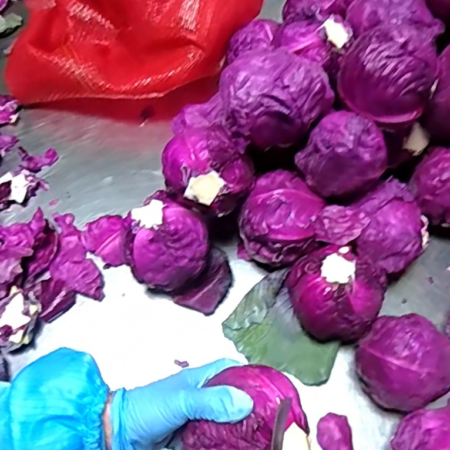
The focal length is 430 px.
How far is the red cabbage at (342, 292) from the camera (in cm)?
51.4
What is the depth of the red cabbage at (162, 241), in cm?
57.5
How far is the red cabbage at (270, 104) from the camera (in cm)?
52.8
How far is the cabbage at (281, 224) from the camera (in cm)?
56.8
